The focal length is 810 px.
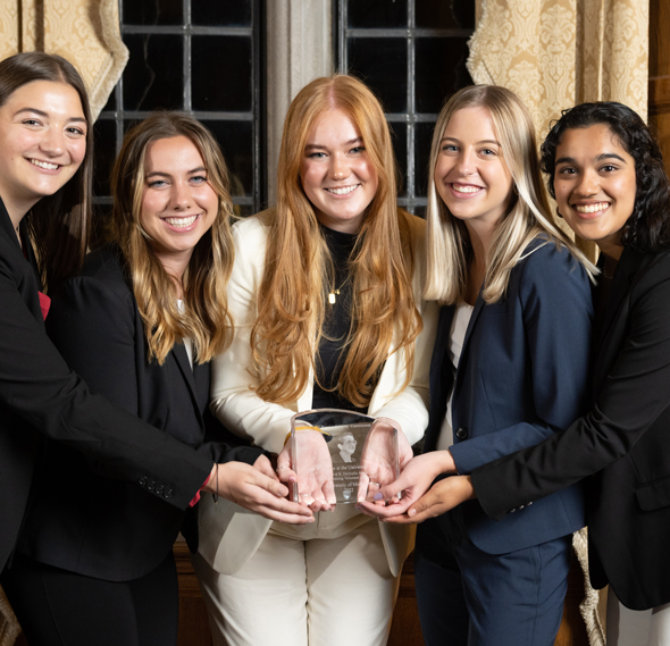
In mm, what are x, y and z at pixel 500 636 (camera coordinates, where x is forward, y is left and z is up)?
(1696, -344, -654)

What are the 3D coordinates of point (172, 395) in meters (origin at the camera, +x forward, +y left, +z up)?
(1.77, 0.36, -0.16)

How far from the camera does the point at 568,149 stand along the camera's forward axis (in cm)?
182

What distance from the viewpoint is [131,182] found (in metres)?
1.87

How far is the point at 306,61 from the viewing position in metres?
3.01

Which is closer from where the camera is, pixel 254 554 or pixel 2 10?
pixel 254 554

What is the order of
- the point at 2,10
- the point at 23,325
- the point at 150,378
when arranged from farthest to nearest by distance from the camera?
the point at 2,10, the point at 150,378, the point at 23,325

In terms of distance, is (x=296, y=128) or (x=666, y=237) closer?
(x=666, y=237)

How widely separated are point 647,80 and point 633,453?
64.3 inches

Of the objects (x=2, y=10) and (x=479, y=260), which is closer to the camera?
(x=479, y=260)

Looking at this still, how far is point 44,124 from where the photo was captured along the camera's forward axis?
1.64 meters

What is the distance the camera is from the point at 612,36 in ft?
9.00

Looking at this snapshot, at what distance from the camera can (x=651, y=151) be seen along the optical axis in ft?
5.85

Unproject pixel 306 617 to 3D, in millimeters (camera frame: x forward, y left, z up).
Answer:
(1967, 71, -716)

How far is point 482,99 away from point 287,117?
0.48 metres

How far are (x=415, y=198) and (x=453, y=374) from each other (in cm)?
139

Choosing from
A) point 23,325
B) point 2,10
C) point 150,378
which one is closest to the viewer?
point 23,325

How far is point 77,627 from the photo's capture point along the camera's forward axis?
5.45 ft

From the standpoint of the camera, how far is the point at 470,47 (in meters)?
2.83

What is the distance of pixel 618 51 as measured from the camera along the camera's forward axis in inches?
107

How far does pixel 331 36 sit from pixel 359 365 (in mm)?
1618

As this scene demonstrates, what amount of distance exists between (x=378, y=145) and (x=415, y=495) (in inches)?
33.1

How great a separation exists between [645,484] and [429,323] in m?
0.64
